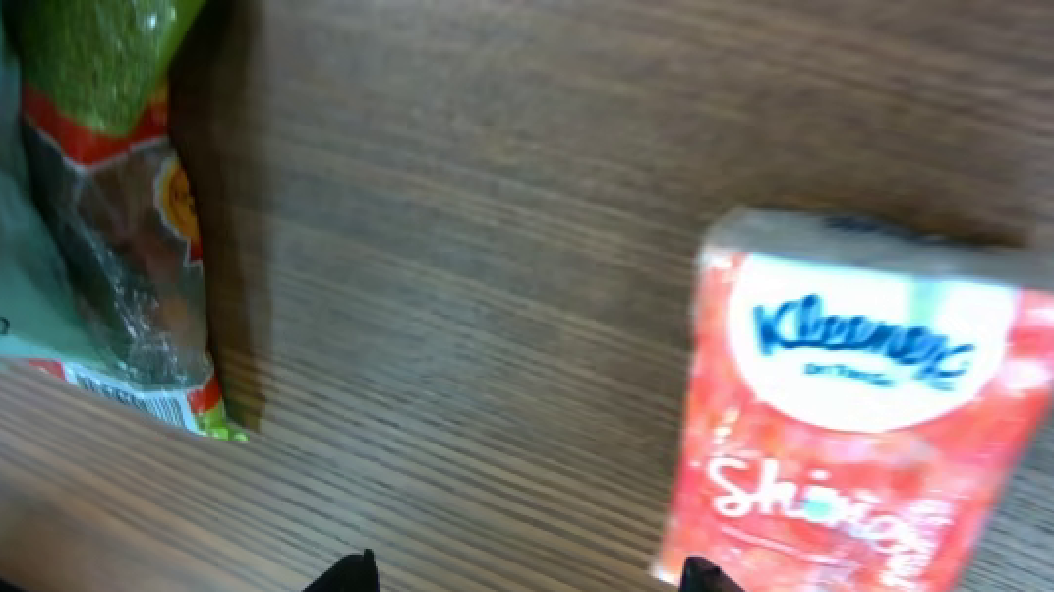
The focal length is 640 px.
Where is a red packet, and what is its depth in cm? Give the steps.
Location: (889, 341)
Endpoints: (694, 366), (1009, 471)
Size in the image = √((1009 - 694)² + (471 - 366)²) = 332 px
Real size ≈ 5.0 cm
Depth = focal length · real size / size in the image = 640 · 5.0 / 332 = 9.6 cm
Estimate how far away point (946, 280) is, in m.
0.09
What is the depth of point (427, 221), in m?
0.14
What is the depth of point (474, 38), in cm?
12.0
